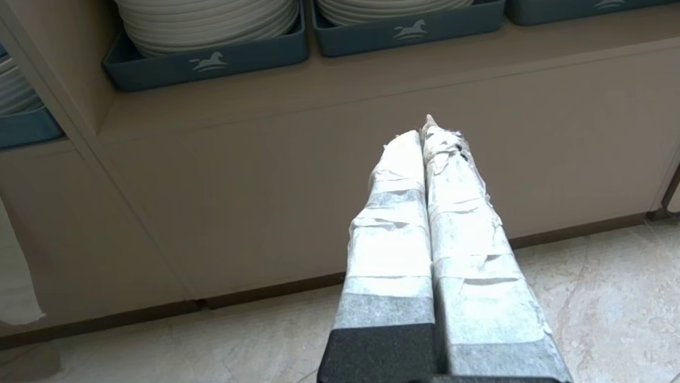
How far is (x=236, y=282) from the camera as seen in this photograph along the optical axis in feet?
2.60

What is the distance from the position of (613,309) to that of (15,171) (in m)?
0.88

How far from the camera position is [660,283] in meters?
0.73

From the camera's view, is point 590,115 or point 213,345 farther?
point 213,345

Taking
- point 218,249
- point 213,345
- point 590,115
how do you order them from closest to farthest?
point 590,115, point 218,249, point 213,345

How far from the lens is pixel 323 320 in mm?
802

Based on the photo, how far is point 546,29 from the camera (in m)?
0.58

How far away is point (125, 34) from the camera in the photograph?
64.7cm

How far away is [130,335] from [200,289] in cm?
16.2

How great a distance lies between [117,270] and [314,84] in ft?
1.41

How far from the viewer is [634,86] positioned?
579mm

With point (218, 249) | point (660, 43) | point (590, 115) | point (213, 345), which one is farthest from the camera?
point (213, 345)

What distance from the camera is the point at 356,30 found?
58.8cm

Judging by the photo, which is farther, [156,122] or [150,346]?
[150,346]

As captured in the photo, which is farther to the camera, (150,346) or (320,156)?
(150,346)

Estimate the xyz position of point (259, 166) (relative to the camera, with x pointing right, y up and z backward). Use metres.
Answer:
(-0.105, 0.033, -0.623)

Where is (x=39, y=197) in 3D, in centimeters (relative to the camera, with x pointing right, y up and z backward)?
(-38.2, -0.7, -62.3)

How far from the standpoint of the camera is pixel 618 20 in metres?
0.57

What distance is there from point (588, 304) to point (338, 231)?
16.83 inches

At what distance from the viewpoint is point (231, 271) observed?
0.77 meters

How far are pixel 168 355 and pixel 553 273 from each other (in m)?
0.67

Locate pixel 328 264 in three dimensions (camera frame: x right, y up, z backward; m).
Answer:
(-0.018, -0.122, -0.785)

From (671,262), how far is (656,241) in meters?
0.04
